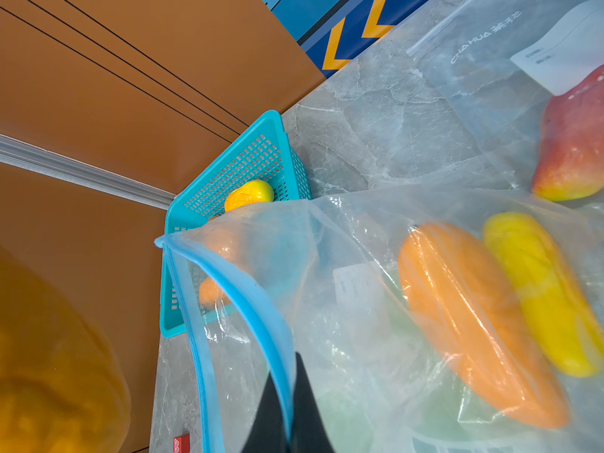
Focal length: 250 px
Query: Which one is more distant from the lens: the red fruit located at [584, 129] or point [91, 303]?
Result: point [91, 303]
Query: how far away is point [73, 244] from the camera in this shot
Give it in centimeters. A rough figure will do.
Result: 60 cm
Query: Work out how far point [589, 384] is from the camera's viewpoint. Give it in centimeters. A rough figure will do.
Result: 22 cm
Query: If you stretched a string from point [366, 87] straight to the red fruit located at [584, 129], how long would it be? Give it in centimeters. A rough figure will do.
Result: 28 cm
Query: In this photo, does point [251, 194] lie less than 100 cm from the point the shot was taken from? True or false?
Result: true
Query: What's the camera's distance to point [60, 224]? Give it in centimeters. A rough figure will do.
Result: 59 cm
